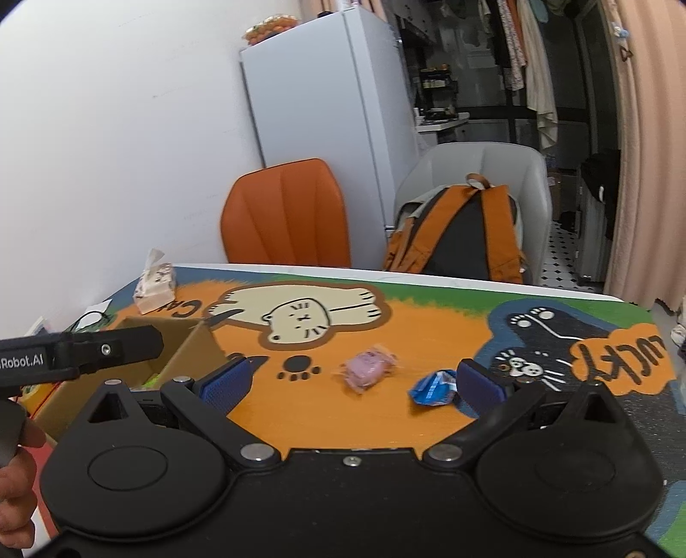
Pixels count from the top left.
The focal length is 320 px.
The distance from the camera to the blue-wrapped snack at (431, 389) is 28 cm.
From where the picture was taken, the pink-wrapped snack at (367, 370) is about 32 cm away.
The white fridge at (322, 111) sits 104 cm from the camera.
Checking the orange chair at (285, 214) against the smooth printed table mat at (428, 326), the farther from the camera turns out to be the orange chair.
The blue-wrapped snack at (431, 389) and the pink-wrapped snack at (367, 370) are 7 cm apart.
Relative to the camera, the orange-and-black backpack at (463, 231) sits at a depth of 71 cm.
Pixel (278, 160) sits 121 cm from the camera.
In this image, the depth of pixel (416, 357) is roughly 35 cm.
